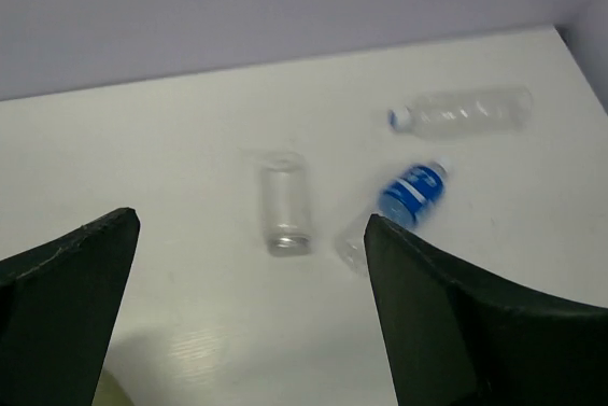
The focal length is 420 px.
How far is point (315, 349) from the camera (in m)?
0.523
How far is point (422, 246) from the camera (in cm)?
10.9
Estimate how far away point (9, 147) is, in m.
0.613
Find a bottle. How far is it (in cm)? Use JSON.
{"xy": [458, 113], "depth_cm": 64.9}
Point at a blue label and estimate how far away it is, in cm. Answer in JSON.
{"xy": [419, 189], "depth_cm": 54.4}
